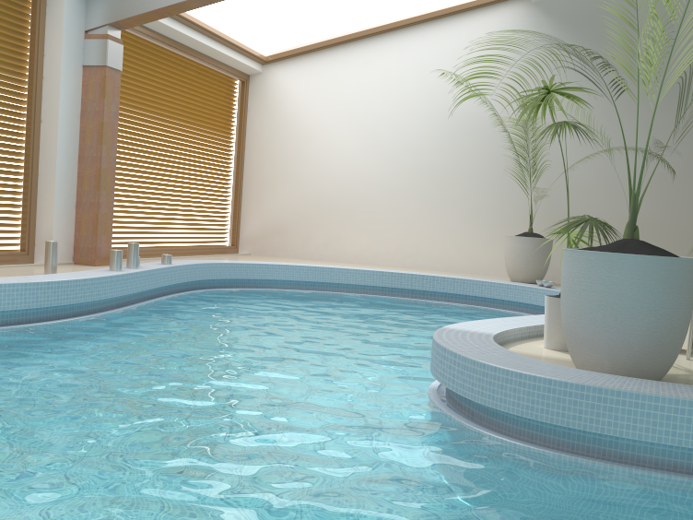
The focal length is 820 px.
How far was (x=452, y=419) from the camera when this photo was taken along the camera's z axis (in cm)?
415

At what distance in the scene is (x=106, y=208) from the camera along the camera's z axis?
357 inches

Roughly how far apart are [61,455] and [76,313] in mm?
3921

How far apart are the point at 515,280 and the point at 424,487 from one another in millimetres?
8721

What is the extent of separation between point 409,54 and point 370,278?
4.19 meters

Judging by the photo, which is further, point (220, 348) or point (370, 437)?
point (220, 348)

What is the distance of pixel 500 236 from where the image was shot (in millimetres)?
12603

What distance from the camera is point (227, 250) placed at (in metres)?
13.4

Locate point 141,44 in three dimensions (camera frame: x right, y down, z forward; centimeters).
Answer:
(-275, -288, 1090)

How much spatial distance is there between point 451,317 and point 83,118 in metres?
4.58

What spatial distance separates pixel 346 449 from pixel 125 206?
8066 mm

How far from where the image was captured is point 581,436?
3672mm

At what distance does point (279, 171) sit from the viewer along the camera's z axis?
13616mm

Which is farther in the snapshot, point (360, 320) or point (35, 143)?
point (35, 143)

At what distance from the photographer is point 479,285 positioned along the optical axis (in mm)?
10198

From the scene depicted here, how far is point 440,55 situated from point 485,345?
29.8 ft

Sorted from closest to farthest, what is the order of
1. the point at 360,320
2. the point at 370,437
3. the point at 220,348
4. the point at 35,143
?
the point at 370,437 → the point at 220,348 → the point at 360,320 → the point at 35,143

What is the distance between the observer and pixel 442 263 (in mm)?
12865

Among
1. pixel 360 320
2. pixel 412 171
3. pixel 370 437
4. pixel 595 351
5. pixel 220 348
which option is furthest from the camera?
pixel 412 171

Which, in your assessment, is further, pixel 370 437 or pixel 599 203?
pixel 599 203

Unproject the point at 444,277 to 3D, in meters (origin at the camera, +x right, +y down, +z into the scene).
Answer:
(1.25, 0.23, 10.43)

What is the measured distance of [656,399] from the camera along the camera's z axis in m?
3.44

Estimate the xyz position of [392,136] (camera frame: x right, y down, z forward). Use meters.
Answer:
(0.72, -1.96, 13.05)
